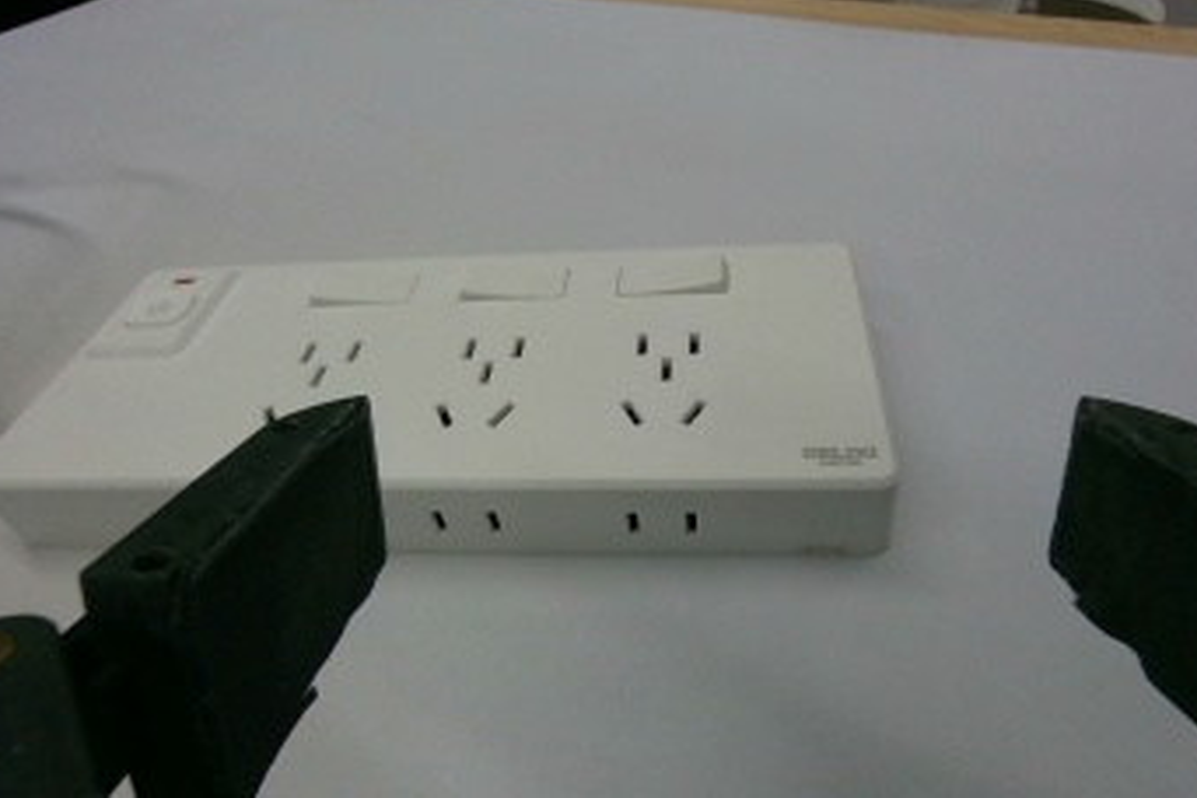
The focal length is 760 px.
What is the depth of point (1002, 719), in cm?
13.9
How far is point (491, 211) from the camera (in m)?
0.288
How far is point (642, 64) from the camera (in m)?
0.378
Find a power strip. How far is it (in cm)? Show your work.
Pixel: (628, 407)
Edges: (36, 400), (880, 400)
Size in the image = 880 - 36 = 844 px
Real size ~ 20.8 cm
Distance from the camera = focal length * real size / size in the image = 760 * 20.8 / 844 = 18.7 cm
